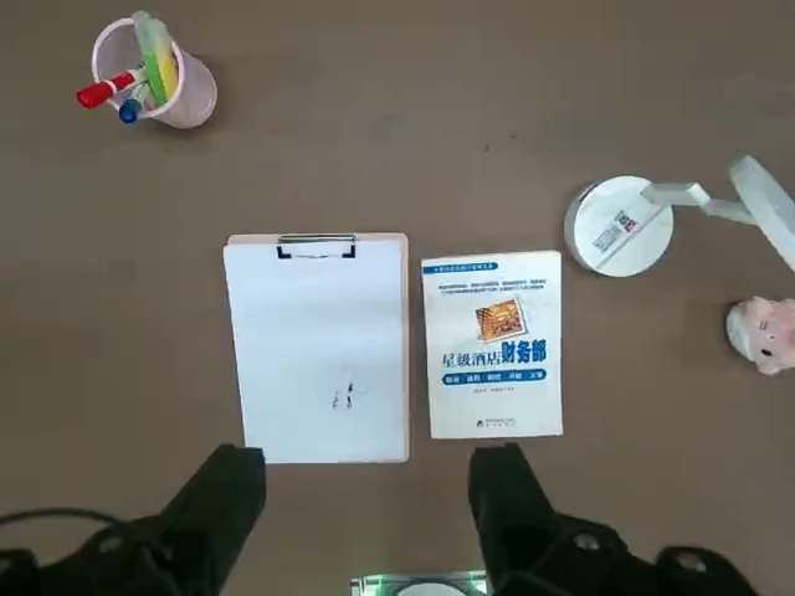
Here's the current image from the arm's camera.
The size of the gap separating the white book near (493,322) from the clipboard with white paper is 2.1 cm.
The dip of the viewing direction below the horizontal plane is 79°.
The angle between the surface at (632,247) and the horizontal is 3°.
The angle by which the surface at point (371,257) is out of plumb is 89°.
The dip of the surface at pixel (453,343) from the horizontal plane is 3°.
